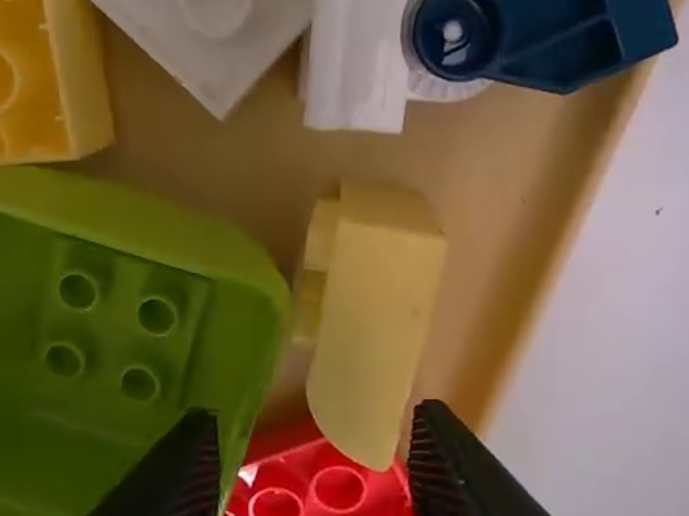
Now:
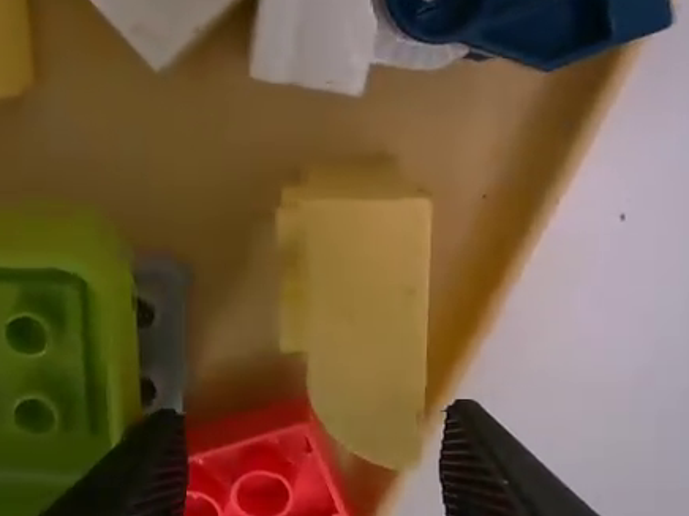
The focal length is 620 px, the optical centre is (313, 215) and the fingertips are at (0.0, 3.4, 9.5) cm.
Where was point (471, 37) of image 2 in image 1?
[493, 71]
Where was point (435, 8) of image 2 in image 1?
[459, 49]
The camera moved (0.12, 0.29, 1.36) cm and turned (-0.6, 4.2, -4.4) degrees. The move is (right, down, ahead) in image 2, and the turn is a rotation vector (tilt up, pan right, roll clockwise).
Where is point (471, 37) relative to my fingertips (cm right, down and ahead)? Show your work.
Same point in image 1: (493, 71)
Lens distortion: small
Without the rotation = (493, 71) rotated by (0.6, -4.2, 4.4) degrees = (456, 79)
Disparity in y = 79 − 37 = 42 px
Pixels from centre = 79 − 215 = -136 px
Depth = (focal length × move down − pixels from centre × move ahead) ÷ disparity = (620 × 0.29 − (-136) × 1.36) ÷ 42 = (179.8 − (-184.96)) ÷ 42 = 364.76 ÷ 42 = 8.7 cm
Right of the camera = (x − centre x) × depth ÷ focal length = (471 − 313) × 8.7 ÷ 620 = 2.2 cm
Down from the camera = (y − centre y) × depth ÷ focal length = (37 − 215) × 8.7 ÷ 620 = -2.5 cm
From the fingertips = (right, down, depth) − fingertips = (2.2, -2.5, 8.7) − (0.0, 3.4, 9.5) = (2.2, -5.9, -0.8) cm
Between the fingers? no
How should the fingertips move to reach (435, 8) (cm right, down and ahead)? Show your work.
Same point in image 1: (459, 49)
Lens distortion: small
Without the rotation = (459, 49) rotated by (0.6, -4.2, 4.4) degrees = (424, 54)
Disparity in y = 54 − 8 = 46 px
Pixels from centre = 54 − 215 = -161 px
Depth = (focal length × move down − pixels from centre × move ahead) ÷ disparity = (620 × 0.29 − (-161) × 1.36) ÷ 46 = (179.8 − (-218.96)) ÷ 46 = 398.76 ÷ 46 = 8.7 cm
Right of the camera = (x − centre x) × depth ÷ focal length = (435 − 313) × 8.7 ÷ 620 = 1.7 cm
Down from the camera = (y − centre y) × depth ÷ focal length = (8 − 215) × 8.7 ÷ 620 = -2.9 cm
From the fingertips = (right, down, depth) − fingertips = (1.7, -2.9, 8.7) − (0.0, 3.4, 9.5) = (1.7, -6.3, -0.8) cm
Between the fingers? no
